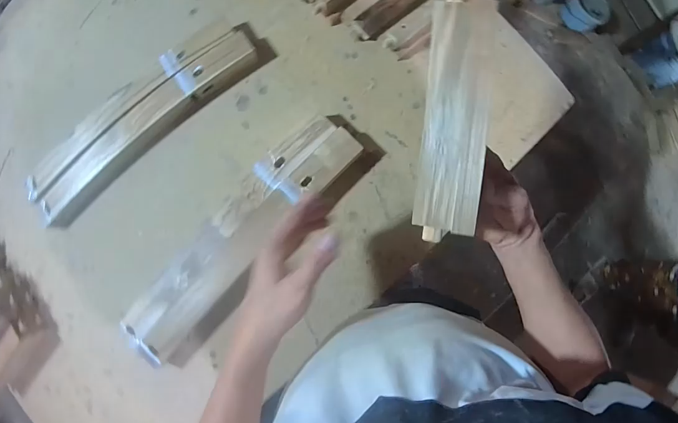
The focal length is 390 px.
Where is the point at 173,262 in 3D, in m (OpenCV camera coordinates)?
(-0.241, 0.071, 0.516)

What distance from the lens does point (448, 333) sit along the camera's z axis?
1.142 feet

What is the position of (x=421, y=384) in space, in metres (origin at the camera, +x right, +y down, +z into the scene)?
(0.064, 0.137, 0.278)

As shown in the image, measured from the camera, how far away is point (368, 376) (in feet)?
1.010

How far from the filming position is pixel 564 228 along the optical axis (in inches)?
55.33

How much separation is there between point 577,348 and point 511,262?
0.132 metres

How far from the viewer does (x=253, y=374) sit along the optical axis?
0.341m

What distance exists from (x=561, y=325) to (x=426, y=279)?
987 millimetres

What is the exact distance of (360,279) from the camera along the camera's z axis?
55.4 centimetres

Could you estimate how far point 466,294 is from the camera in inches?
53.57

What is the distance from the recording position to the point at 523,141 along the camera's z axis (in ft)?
1.876

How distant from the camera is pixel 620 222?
1.377 metres

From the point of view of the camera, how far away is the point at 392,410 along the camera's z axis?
26.3 centimetres

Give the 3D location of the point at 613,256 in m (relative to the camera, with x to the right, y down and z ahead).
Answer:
(1.202, 0.187, 1.367)

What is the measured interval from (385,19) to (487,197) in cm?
40.0

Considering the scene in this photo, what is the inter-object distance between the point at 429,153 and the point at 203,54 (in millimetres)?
389

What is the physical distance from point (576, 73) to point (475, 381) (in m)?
1.623
